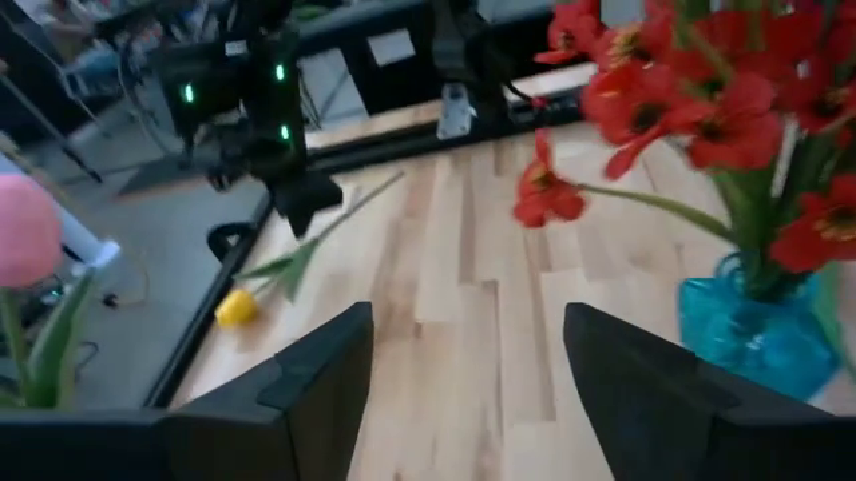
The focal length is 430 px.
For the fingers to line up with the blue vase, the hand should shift 173 millimetres to the right.
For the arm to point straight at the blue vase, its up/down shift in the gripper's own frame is 78 millimetres down.
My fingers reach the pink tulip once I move 175 millimetres to the left, 1 millimetre up and 70 millimetres forward.
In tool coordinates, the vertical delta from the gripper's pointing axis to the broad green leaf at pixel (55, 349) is 59 millimetres down.
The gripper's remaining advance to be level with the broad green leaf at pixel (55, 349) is 74 millimetres.
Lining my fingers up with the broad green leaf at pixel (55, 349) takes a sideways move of 186 millimetres to the left.
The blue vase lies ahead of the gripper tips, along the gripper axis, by 114 millimetres.
